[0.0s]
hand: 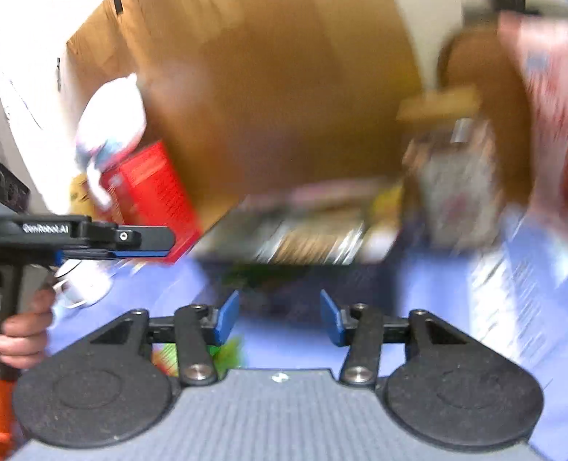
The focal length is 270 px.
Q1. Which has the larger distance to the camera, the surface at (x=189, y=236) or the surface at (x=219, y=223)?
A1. surface at (x=189, y=236)

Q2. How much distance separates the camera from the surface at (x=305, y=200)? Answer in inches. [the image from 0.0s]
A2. 12.4

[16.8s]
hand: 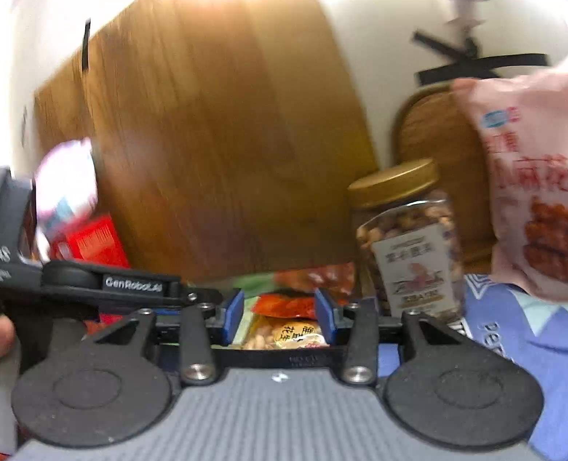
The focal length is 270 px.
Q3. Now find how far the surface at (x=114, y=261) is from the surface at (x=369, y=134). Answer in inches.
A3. 16.4

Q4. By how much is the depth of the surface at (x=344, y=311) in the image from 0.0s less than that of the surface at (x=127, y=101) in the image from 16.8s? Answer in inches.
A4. 9.0

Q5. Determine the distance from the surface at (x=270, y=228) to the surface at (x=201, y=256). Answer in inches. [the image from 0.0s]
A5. 3.3

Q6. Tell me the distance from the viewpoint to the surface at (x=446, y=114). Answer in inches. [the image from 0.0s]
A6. 7.2

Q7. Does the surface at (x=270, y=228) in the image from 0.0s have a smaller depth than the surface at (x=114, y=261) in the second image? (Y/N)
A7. Y.

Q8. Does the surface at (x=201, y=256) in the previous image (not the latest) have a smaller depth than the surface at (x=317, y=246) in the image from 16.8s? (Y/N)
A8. Y.

